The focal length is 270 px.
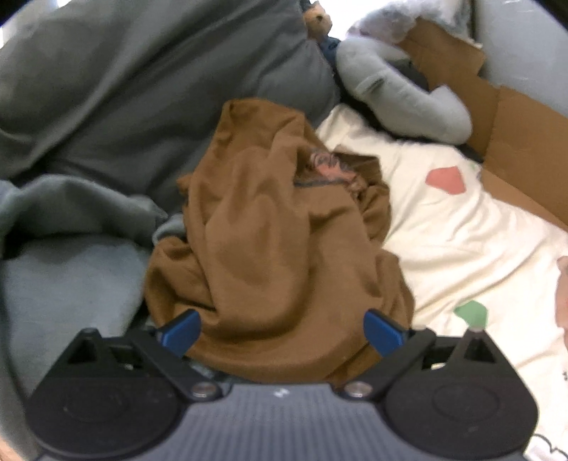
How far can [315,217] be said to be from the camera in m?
0.210

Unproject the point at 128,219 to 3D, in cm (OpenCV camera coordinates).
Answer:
(-14.2, -2.7, 21.5)

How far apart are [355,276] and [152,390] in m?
0.164

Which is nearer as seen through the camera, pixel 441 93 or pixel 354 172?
pixel 354 172

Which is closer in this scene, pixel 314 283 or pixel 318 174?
pixel 314 283

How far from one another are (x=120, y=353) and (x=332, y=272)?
6.09 inches

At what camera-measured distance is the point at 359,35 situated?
1.376 ft

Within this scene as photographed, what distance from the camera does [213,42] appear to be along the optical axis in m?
0.243

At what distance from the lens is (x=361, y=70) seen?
0.329 meters

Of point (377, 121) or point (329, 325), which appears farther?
point (377, 121)

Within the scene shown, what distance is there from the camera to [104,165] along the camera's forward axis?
23.2 centimetres

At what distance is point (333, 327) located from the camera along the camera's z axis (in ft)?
0.571

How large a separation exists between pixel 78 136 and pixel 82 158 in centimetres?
2.6

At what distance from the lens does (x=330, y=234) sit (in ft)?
0.706

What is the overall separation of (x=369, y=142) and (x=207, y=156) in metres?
0.253

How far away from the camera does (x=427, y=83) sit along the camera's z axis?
0.408 metres

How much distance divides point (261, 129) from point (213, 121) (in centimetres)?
6.4

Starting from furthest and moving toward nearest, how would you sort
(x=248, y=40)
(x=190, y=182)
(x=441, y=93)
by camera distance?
(x=441, y=93) > (x=248, y=40) > (x=190, y=182)

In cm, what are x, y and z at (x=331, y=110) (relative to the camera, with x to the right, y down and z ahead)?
(8.7, -23.2, 38.8)

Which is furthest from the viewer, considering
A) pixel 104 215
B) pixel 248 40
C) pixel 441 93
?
pixel 441 93

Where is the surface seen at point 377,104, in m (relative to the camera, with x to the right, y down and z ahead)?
(0.153, -0.225, 0.343)

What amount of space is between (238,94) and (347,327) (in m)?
0.302

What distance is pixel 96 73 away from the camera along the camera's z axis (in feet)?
0.595
